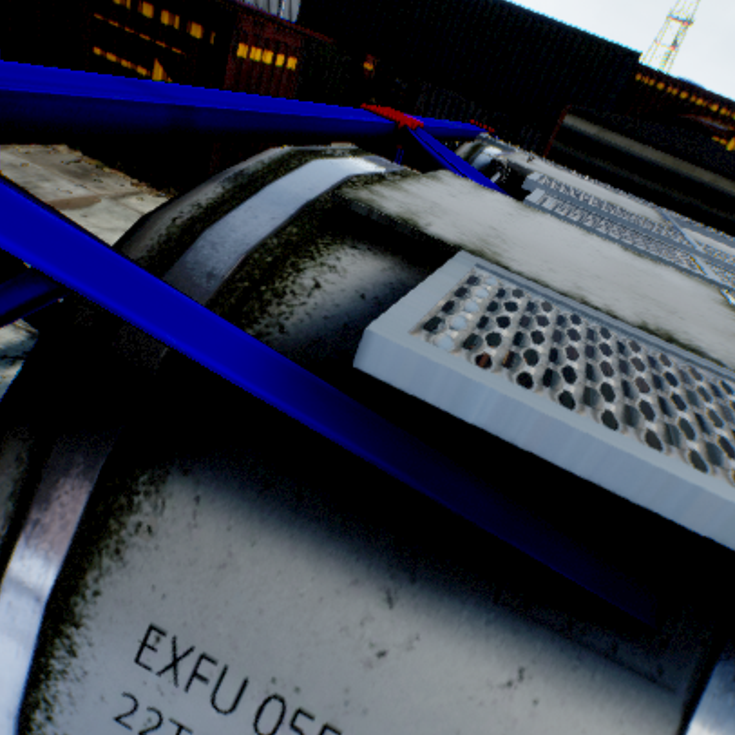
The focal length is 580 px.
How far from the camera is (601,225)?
2.78 m

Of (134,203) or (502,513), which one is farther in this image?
(134,203)

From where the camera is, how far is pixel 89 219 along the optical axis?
8.76 m

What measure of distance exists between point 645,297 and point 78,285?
1.46m

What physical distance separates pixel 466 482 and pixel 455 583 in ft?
0.77

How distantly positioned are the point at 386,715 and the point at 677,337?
1.08 m

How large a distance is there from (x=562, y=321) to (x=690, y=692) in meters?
0.73

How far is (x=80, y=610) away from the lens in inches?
45.7

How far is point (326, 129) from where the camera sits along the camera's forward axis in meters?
2.41

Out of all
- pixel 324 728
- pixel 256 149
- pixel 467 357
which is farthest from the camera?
pixel 256 149

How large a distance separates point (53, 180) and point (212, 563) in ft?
33.7

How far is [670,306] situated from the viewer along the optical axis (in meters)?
1.69

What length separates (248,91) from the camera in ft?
34.8

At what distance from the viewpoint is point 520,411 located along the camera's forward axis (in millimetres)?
741

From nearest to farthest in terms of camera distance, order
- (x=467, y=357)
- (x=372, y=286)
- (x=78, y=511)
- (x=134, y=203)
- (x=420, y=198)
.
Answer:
(x=467, y=357), (x=78, y=511), (x=372, y=286), (x=420, y=198), (x=134, y=203)

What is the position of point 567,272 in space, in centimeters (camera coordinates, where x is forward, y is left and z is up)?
(161, -54, 25)

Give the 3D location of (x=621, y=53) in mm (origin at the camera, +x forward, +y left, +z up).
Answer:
(20640, -8491, 10306)

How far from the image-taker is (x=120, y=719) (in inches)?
46.2

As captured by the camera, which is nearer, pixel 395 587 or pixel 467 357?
pixel 467 357

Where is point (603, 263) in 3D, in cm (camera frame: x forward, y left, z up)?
(193, -77, 33)

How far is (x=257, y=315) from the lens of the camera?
1.28 meters

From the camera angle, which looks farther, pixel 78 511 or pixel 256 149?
pixel 256 149

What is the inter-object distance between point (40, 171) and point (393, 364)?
430 inches
